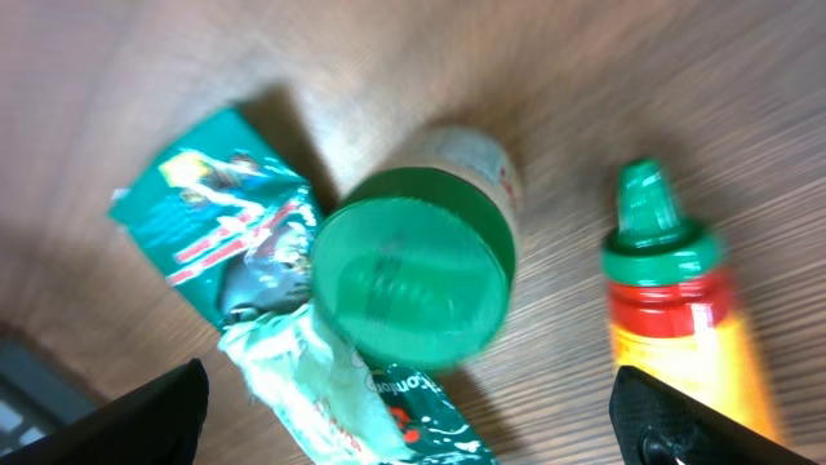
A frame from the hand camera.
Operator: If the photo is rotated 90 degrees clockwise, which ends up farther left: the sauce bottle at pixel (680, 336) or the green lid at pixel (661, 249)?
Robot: The sauce bottle.
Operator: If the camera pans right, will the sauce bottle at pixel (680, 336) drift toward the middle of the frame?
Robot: Yes.
